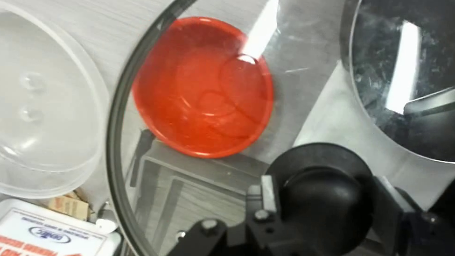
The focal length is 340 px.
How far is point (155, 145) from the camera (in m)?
0.42
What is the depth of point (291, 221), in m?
0.16
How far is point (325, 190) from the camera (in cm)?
15.4
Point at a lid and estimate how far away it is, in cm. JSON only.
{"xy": [33, 90], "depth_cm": 46.6}
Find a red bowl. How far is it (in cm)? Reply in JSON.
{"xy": [203, 86], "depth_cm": 43.5}
